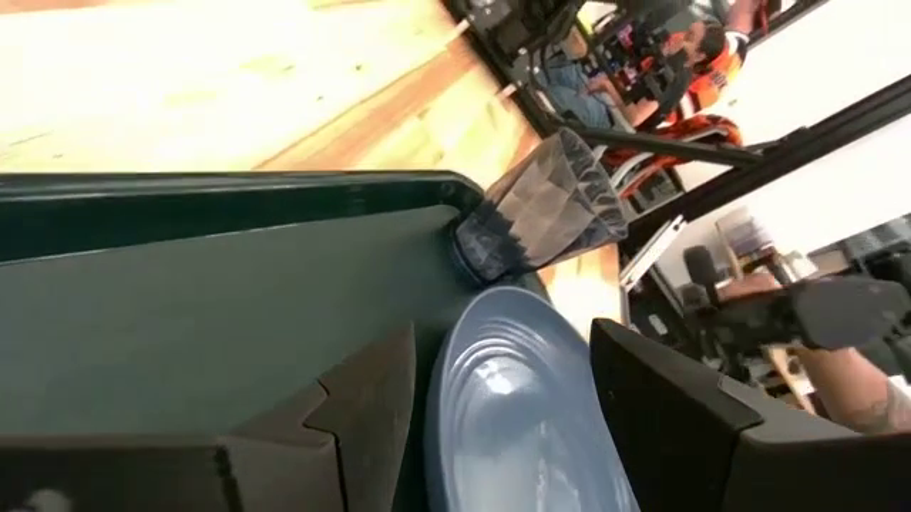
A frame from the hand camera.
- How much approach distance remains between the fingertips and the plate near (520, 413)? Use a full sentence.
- The axial distance from the jaws to the plate near (520, 413) is 7.0 inches.
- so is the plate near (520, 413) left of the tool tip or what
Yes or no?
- no
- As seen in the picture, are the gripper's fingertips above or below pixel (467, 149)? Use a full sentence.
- In the picture, the gripper's fingertips are below pixel (467, 149).
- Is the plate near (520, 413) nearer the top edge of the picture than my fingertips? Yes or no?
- No.
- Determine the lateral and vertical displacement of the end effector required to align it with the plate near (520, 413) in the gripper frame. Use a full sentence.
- The in-plane displacement from the gripper axis to the plate near (520, 413) amounts to 1.3 inches to the right and 6.3 inches down.
